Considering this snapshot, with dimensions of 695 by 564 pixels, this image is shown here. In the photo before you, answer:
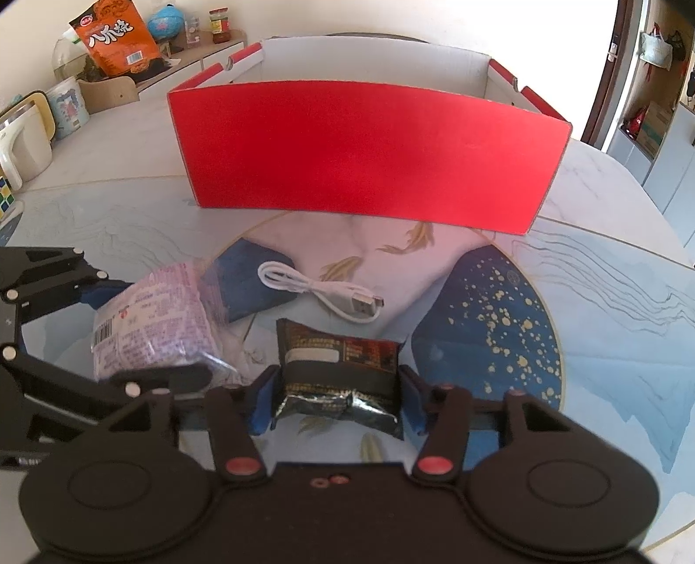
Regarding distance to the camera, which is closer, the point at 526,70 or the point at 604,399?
the point at 604,399

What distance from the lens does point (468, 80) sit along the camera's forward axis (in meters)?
0.317

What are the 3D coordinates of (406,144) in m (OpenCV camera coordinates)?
(0.038, -0.089, 0.196)

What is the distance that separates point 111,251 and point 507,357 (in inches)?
12.29

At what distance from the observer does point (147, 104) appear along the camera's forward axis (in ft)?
1.604

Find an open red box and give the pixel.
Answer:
(370, 142)

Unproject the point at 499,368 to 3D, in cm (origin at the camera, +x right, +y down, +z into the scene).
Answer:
(8.9, 4.9, 17.2)

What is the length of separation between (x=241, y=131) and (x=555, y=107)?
1.212 m

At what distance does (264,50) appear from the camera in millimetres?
310

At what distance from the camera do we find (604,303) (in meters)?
0.204

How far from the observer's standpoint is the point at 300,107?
180 mm

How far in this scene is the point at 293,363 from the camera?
0.126 meters

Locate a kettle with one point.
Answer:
(19, 145)

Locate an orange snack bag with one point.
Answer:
[115,36]

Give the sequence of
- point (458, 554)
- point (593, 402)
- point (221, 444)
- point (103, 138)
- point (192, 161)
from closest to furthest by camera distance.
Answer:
1. point (458, 554)
2. point (221, 444)
3. point (593, 402)
4. point (192, 161)
5. point (103, 138)

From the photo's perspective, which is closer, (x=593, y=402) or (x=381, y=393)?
(x=381, y=393)

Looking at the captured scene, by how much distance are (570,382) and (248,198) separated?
10.54 inches

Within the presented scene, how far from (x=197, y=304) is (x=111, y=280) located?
0.065 meters

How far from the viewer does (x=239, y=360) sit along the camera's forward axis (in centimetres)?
17.1

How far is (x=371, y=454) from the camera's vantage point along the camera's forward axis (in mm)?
141

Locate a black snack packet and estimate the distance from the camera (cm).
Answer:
[339, 369], 12.5 cm

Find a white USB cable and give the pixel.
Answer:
(321,292)
